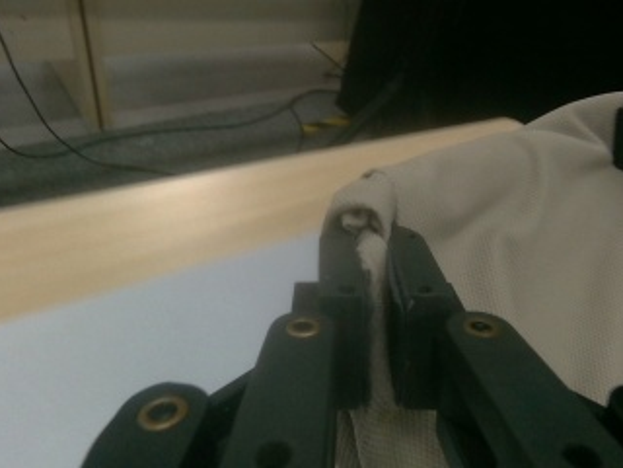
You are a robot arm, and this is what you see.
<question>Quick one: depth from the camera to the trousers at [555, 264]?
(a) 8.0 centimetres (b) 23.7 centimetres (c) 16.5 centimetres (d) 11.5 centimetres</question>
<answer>(c)</answer>
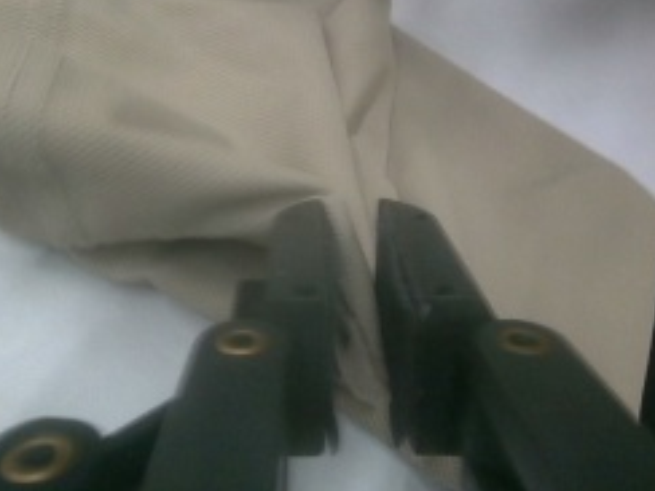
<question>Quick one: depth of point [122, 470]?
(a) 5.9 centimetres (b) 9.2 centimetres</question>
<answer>(a)</answer>
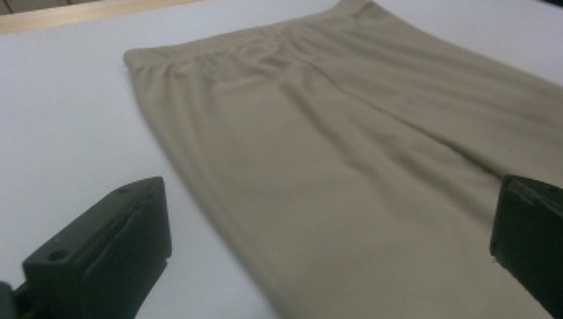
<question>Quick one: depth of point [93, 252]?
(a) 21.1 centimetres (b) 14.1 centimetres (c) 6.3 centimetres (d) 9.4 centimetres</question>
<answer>(c)</answer>
